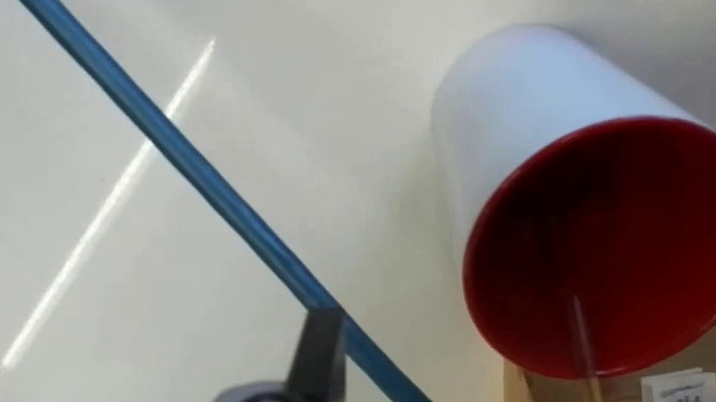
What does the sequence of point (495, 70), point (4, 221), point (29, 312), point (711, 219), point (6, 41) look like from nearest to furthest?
point (711, 219)
point (495, 70)
point (6, 41)
point (4, 221)
point (29, 312)

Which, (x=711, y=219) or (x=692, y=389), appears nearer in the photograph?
(x=711, y=219)

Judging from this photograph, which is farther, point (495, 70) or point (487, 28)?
point (487, 28)

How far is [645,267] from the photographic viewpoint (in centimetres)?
26.4

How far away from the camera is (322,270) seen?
342 mm

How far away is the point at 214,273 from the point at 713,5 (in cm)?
23.1

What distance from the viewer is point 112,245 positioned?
32.8 centimetres

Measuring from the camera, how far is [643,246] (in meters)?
0.268

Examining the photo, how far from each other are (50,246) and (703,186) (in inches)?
9.98

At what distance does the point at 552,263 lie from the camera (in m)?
0.293

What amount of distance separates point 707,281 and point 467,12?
0.130 metres

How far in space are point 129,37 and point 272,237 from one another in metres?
0.107

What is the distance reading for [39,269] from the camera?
0.331 meters

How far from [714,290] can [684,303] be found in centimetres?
1.2

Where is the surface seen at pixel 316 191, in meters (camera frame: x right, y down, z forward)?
(-0.017, -0.004, 0.322)

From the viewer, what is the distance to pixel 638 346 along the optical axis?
24.9 cm

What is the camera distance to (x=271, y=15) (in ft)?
0.940

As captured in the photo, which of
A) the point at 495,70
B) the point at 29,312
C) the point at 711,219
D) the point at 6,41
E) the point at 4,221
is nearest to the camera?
the point at 711,219

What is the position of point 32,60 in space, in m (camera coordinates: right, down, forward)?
(-0.116, -0.050, 0.289)

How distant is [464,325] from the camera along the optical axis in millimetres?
363

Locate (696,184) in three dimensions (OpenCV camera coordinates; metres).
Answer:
(0.106, -0.005, 0.235)

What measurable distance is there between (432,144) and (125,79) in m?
0.131
